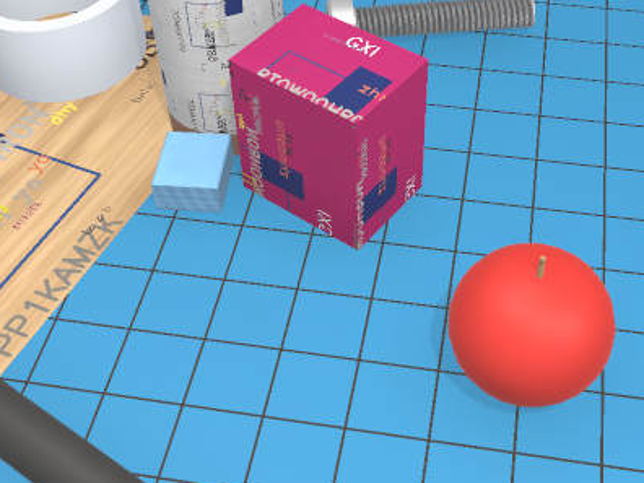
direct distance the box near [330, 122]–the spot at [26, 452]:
183 mm
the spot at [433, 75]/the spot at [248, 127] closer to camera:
The spot at [248, 127]
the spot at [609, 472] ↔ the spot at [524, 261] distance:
92 mm
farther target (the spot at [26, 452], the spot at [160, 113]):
The spot at [160, 113]
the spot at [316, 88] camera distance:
452 mm
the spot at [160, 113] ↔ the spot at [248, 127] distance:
96 mm
